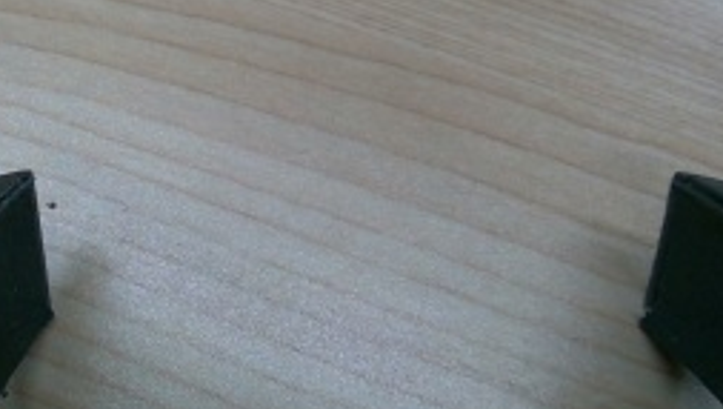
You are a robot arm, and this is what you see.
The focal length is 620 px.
Operator: Estimate the distance from the camera to point (x=655, y=147).
Robot: Along the camera's viewing axis, point (x=655, y=147) is 4.4 inches out.
Operator: Estimate the camera's range to point (x=664, y=307).
Robot: The range from the camera to point (x=664, y=307) is 3.4 inches.
Operator: What distance separates point (x=592, y=318) from the camera?
Robot: As far as I can tell, point (x=592, y=318) is 3.9 inches from the camera.
